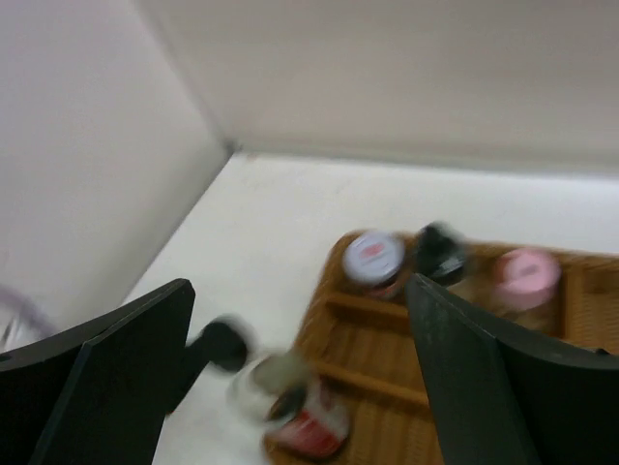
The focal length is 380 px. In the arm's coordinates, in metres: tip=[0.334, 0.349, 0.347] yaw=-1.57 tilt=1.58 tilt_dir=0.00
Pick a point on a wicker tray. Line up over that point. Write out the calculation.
Wicker tray: at (355, 338)
Going straight down, the gripper lands at: (400, 446)
Gap right in the picture ≈ -0.037 m
Gap up in the picture ≈ 0.122 m
Picture right, in the arm's axes = (cos(yaw), sin(yaw)) = (cos(-1.57), sin(-1.57)) = (0.001, -1.000)
Picture up, in the arm's axes = (-sin(yaw), cos(yaw)) = (1.000, 0.001)
Move = gap right · picture right + gap up · picture up = -0.037 · (0.001, -1.000) + 0.122 · (1.000, 0.001) = (0.122, 0.037) m
Target = tip + move = (0.334, 0.349) + (0.122, 0.037) = (0.456, 0.386) m
Length of the move = √(0.122² + 0.037²) = 0.127 m
Already lined up (within 0.02 m)? 0.127 ≥ 0.02, so no
